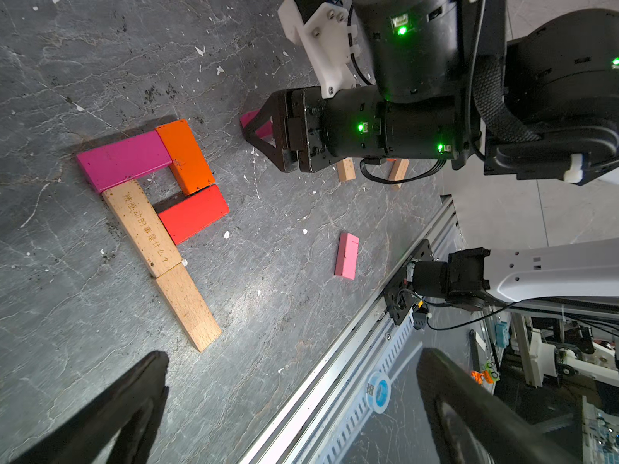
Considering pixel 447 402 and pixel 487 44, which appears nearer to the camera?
pixel 447 402

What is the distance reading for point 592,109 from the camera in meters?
0.140

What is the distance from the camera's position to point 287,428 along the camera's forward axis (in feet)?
1.018

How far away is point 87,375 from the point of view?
0.609 ft

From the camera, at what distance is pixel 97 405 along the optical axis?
6.6 centimetres

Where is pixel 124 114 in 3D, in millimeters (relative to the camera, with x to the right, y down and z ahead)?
(-158, -94, 208)

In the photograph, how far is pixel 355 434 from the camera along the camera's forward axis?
1.281ft

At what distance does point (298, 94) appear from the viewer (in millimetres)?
208

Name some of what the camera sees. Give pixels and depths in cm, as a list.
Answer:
- magenta brick (124, 159): 19.5 cm

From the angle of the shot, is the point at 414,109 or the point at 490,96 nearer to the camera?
the point at 490,96

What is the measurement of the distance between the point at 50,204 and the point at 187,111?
134 mm

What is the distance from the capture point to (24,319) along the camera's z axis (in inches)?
6.46

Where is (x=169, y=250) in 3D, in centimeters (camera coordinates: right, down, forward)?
(-12.0, 1.5, 21.6)

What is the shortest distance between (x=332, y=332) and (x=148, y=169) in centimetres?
29.7

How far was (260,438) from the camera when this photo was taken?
0.284m

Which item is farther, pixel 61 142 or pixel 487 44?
pixel 61 142

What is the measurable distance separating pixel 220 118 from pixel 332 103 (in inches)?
4.87

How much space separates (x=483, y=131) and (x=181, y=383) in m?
0.305
